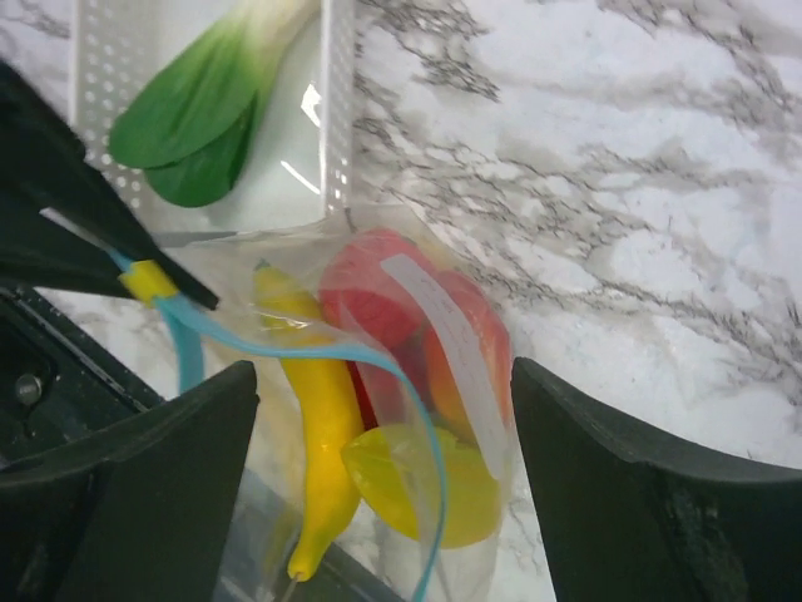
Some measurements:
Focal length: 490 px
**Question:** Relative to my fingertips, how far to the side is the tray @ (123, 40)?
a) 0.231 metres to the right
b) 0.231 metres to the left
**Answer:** b) 0.231 metres to the left

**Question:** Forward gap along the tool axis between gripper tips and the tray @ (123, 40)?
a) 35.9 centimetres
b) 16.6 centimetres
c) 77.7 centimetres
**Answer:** a) 35.9 centimetres

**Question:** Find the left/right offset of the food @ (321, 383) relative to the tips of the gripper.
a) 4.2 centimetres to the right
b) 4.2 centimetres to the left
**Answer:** b) 4.2 centimetres to the left

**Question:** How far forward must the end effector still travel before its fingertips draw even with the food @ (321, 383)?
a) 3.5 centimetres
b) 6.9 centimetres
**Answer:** b) 6.9 centimetres

